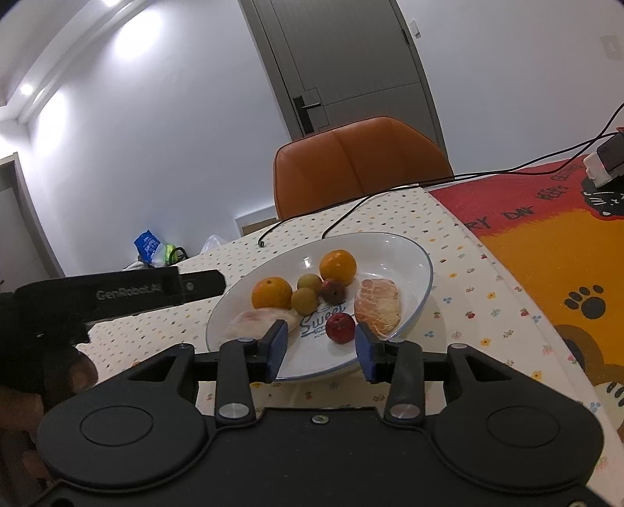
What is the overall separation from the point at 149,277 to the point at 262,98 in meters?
1.700

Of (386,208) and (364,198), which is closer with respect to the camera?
(386,208)

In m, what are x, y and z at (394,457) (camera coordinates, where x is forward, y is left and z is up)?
(0.043, -0.013, -0.036)

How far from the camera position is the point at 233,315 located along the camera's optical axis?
0.273m

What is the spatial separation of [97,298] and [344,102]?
1.689 metres

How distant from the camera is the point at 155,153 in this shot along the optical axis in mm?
1633

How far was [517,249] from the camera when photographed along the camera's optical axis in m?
0.255

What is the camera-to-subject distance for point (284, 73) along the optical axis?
1429 mm

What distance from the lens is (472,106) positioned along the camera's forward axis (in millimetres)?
1052

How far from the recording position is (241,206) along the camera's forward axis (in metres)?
1.785

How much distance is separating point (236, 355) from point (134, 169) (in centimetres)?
214.0

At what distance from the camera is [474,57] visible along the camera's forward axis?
0.830 metres

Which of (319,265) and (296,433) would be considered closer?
(296,433)

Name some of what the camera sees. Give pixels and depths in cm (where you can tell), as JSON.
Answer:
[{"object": "white plate", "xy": [421, 269], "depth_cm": 22.9}, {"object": "pale pomelo segment", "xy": [256, 322]}]

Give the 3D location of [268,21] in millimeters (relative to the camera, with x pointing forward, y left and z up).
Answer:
(1282, 308, 1397)

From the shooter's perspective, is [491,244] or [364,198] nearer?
[491,244]

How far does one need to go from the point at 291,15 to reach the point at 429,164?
4.573 ft

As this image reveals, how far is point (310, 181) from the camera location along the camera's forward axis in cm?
66.9
